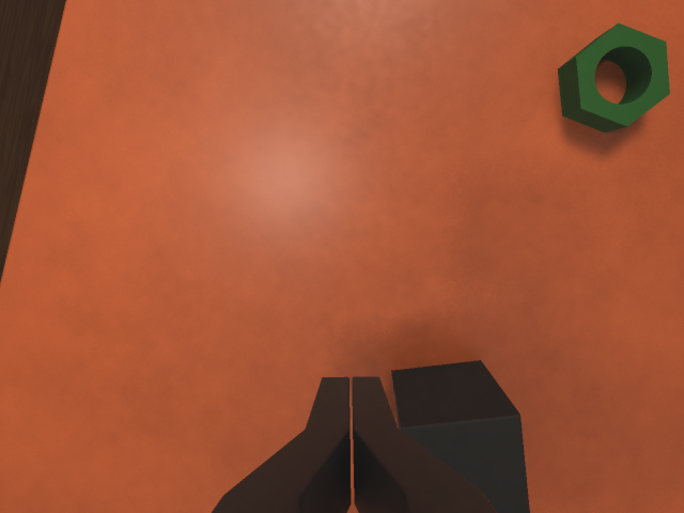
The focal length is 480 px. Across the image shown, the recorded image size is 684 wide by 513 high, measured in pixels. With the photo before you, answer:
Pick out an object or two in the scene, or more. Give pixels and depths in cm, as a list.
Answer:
- nut [636, 67]: 22.0 cm
- box [466, 428]: 18.7 cm

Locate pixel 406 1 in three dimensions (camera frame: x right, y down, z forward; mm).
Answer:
(31, -122, 230)

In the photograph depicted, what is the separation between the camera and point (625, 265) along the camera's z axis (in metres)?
0.241

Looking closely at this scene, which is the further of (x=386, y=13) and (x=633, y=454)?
(x=633, y=454)

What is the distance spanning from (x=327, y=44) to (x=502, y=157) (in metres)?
0.102

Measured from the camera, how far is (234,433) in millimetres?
260

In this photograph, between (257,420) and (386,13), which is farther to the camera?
(257,420)

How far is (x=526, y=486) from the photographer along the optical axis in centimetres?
19.0

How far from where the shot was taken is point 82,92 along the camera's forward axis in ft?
0.793

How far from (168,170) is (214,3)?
0.276ft

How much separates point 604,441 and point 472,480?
0.107 metres

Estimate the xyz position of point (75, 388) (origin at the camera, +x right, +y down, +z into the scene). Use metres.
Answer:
(-0.145, 0.072, 0.261)

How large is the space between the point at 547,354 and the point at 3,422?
29.6 cm

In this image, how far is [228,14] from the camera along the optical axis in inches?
9.22

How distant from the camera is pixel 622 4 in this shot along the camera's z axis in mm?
226

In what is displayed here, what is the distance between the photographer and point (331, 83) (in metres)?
0.236

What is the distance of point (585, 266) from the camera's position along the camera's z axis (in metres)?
0.242
